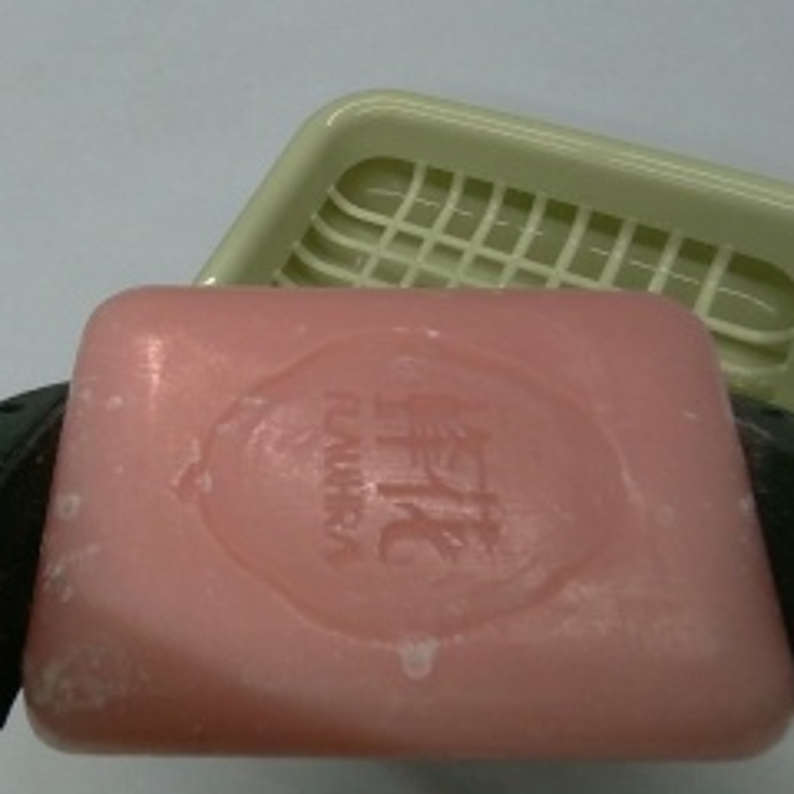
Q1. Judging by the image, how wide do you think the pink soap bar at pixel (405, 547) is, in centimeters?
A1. Something like 4.7 centimeters.

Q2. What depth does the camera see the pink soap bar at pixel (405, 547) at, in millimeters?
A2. Maybe 69 millimeters.

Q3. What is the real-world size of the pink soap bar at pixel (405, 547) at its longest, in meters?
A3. About 0.072 meters.

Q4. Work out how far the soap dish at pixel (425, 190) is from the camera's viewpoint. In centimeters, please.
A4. About 17.2 centimeters.

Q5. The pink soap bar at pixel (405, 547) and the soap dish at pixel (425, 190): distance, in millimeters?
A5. I get 122 millimeters.

